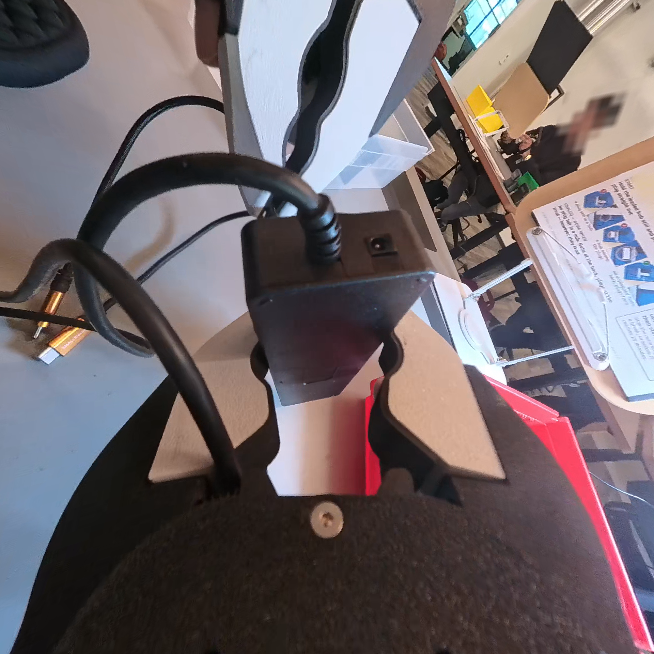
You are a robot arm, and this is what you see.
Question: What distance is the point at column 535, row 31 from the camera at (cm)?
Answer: 363.8 cm.

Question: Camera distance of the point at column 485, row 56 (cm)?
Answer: 389.2 cm.

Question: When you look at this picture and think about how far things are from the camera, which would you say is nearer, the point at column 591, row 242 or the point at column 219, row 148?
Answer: The point at column 219, row 148.

